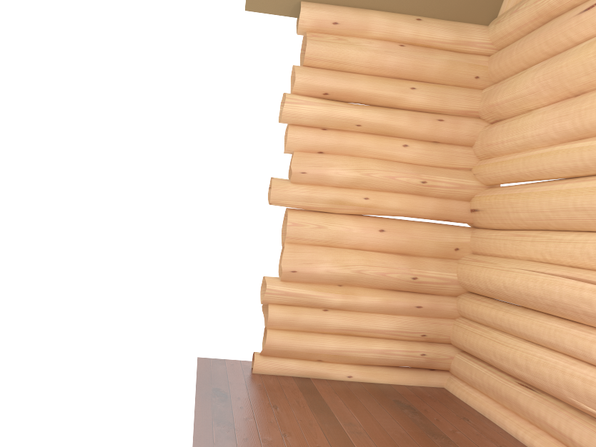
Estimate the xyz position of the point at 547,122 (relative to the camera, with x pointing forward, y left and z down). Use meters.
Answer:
(6.06, -2.35, -0.95)

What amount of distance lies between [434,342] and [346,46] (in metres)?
3.69

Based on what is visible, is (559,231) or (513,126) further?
(513,126)

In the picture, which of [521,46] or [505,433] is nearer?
[505,433]

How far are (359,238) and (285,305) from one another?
1181 mm

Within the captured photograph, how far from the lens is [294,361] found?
24.5 ft

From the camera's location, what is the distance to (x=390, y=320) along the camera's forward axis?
25.0 ft

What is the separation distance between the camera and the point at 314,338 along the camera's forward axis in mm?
7470

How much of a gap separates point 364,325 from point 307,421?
2019 mm

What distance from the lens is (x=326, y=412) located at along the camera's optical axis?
6103 mm

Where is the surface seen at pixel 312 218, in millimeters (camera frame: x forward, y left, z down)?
(7498, -173, -54)

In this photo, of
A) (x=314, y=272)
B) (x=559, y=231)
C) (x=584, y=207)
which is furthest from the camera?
(x=314, y=272)

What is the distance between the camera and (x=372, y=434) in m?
5.57

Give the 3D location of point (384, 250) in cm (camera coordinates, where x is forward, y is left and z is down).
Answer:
(764, -103, 32)

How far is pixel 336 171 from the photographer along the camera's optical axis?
7406 mm

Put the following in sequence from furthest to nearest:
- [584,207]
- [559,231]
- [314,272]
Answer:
[314,272], [559,231], [584,207]

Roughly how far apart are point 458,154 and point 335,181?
1.54 metres

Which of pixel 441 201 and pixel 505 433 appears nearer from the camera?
pixel 505 433

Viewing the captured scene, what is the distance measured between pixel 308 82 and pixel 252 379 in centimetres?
344

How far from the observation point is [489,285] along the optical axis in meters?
6.72

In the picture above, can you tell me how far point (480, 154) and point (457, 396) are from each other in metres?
2.83

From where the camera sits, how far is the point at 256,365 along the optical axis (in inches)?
291

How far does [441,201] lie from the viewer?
25.3 ft
